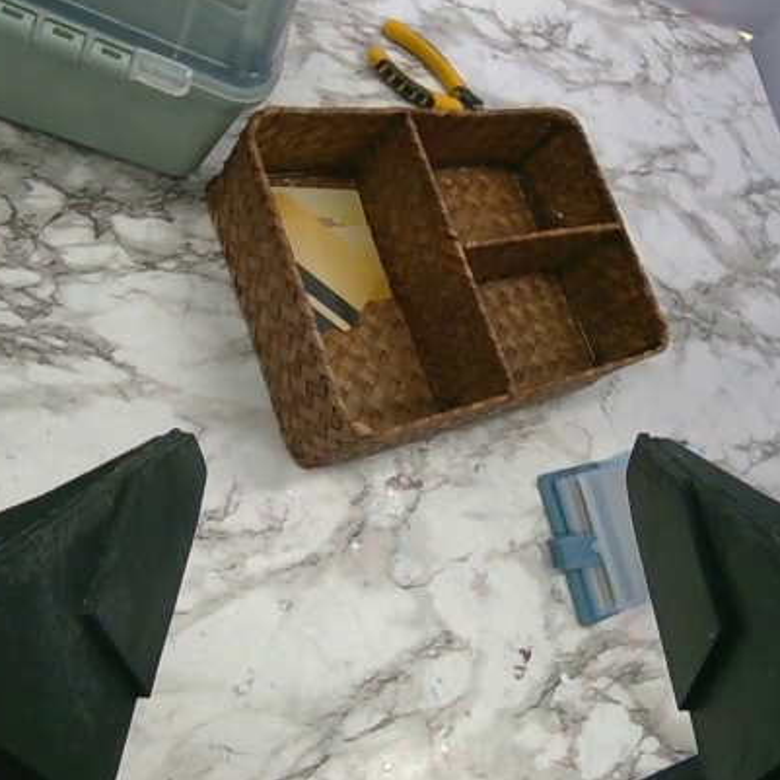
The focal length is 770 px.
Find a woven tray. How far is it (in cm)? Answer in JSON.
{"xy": [522, 290], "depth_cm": 57.6}
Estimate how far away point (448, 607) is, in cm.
45.8
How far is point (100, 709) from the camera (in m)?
0.111
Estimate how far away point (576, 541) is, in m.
0.501
